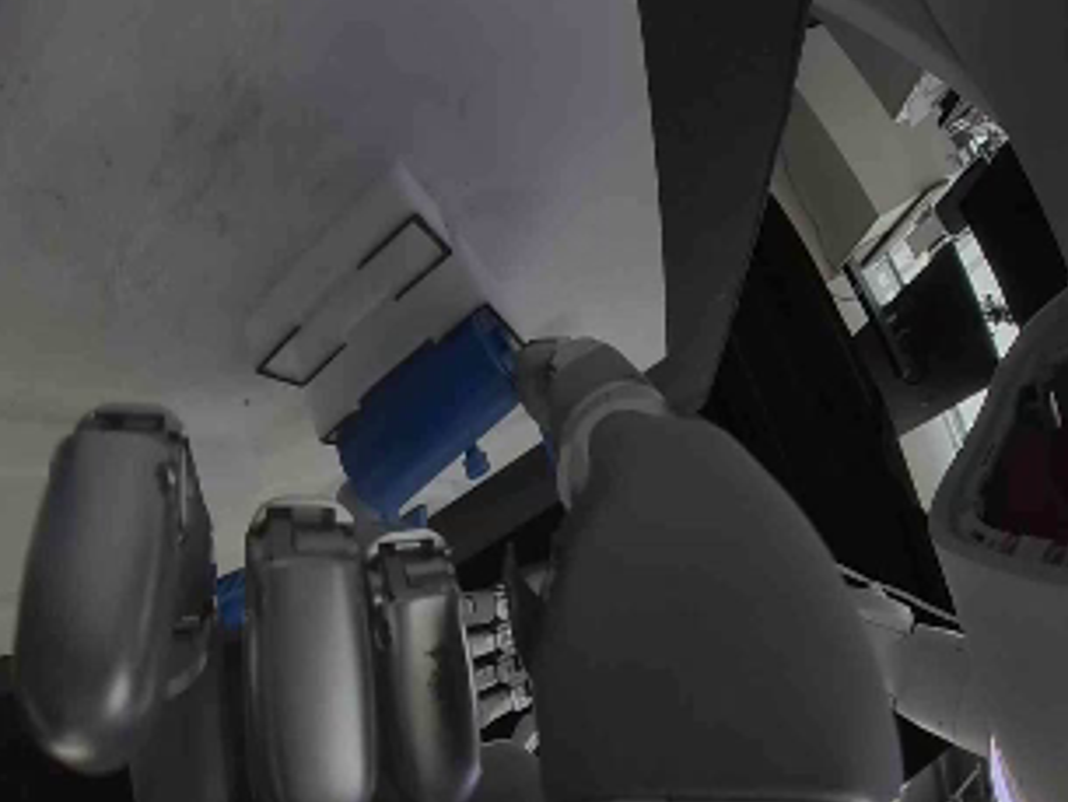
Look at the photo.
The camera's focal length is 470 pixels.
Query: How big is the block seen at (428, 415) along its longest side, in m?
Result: 0.059 m
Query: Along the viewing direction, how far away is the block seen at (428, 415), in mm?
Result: 133 mm
